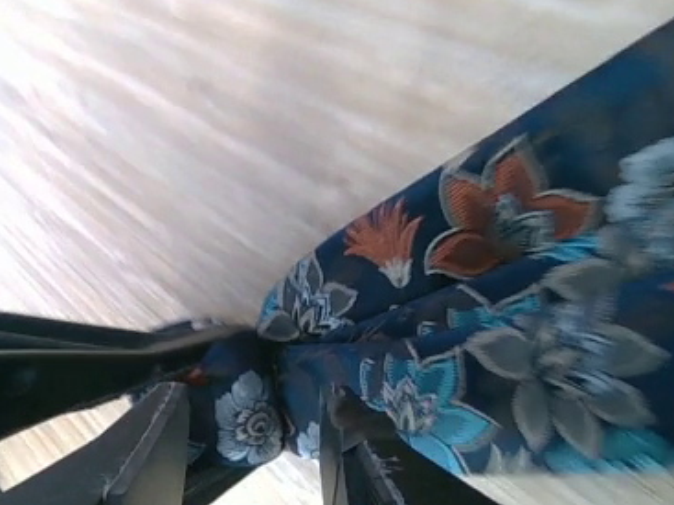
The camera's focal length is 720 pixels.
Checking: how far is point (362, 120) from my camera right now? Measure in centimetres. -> It's about 16.8 centimetres away.
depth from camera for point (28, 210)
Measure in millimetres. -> Approximately 304 millimetres.
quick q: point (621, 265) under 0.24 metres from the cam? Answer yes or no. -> yes
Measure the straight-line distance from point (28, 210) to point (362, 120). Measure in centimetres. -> Around 19.6 centimetres.
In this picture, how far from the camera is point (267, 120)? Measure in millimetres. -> Somewhere near 190 millimetres.
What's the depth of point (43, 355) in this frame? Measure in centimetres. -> 14.1 centimetres or so.
